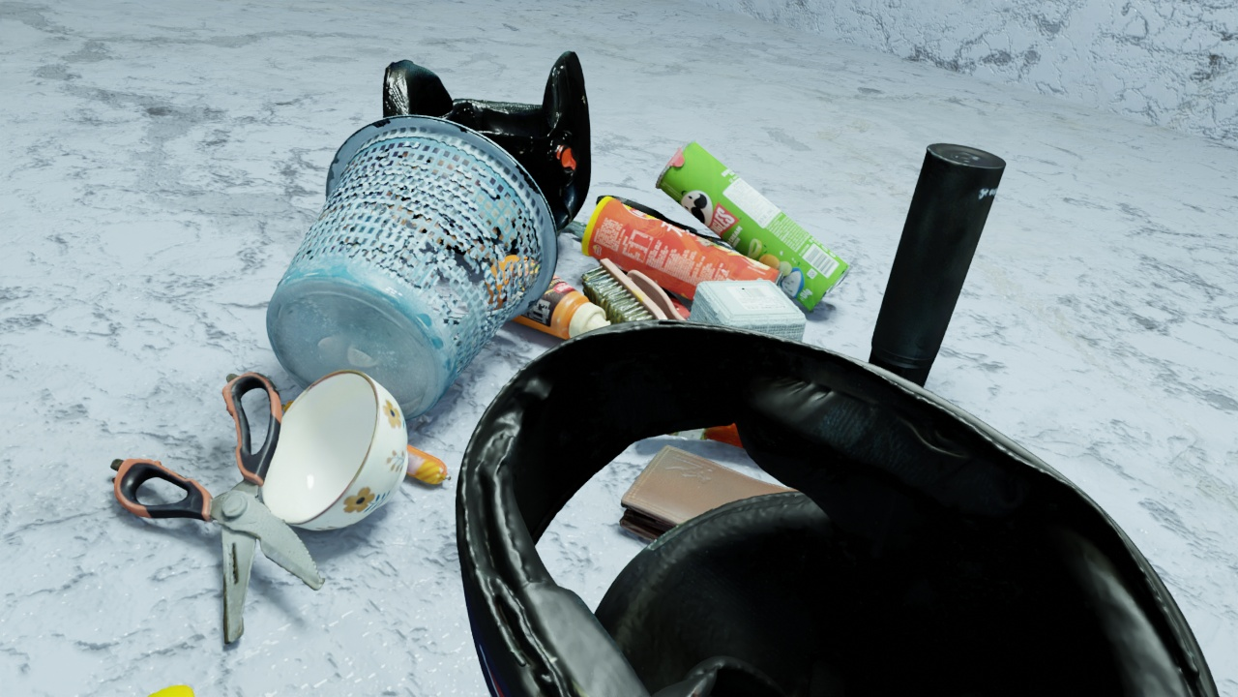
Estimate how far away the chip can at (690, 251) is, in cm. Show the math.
Edges: (597, 202), (775, 280)
True size across the view ≈ 21.4 cm
Size in pixels = √((775 − 597)² + (280 − 202)²) = 194 px
Focal length ≈ 890 px
Depth = focal length × true size / size in pixels = 890 × 21.4 / 194 = 98.2 cm
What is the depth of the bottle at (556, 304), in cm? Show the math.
Edges: (551, 279), (610, 325)
True size across the view ≈ 7.4 cm
Size in pixels = √((610 − 551)² + (325 − 279)²) = 75 px
Depth = focal length × true size / size in pixels = 890 × 7.4 / 75 = 87.8 cm
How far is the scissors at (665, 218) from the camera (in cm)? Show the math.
Edges: (596, 199), (732, 246)
True size across the view ≈ 17.8 cm
Size in pixels = √((732 − 596)² + (246 − 199)²) = 144 px
Depth = focal length × true size / size in pixels = 890 × 17.8 / 144 = 110.0 cm
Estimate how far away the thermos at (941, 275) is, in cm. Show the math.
Edges: (970, 146), (890, 371)
True size across the view ≈ 22.6 cm
Size in pixels = √((970 − 890)² + (371 − 146)²) = 239 px
Depth = focal length × true size / size in pixels = 890 × 22.6 / 239 = 84.2 cm
